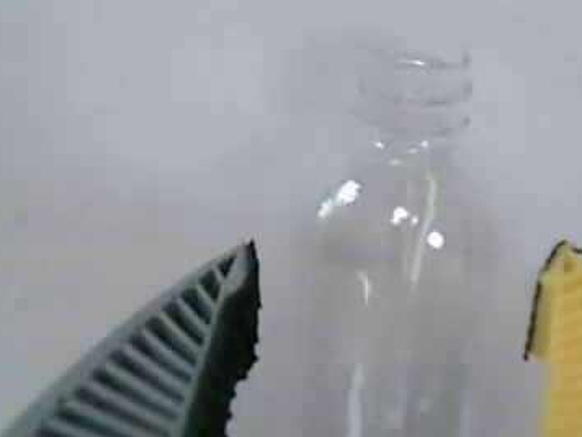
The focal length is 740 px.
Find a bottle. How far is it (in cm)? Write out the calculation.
Pixel: (389, 293)
Edges: (306, 293), (474, 305)
Span in the image = √((474 - 306)² + (305 - 293)²) = 168 px
Real span ≈ 3.9 cm
Distance from the camera = focal length · real span / span in the image = 740 · 3.9 / 168 = 17.2 cm
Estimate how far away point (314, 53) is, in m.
0.153
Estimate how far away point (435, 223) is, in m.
0.162
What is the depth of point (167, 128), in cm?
16.6
